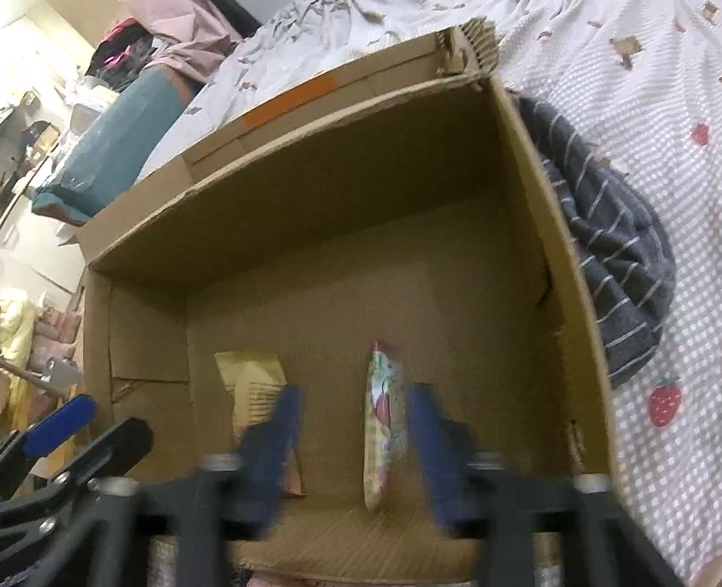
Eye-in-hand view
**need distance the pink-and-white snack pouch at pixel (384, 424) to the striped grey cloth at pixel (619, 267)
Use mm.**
Just about 157 mm.

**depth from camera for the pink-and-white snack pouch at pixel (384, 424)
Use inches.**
Approximately 8 in.

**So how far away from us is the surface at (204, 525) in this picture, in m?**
Around 0.05 m.

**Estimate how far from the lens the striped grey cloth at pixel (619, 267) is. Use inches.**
I'd say 6 in.

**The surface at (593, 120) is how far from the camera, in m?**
The depth is 0.22 m.

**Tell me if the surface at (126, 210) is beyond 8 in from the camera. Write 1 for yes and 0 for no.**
1

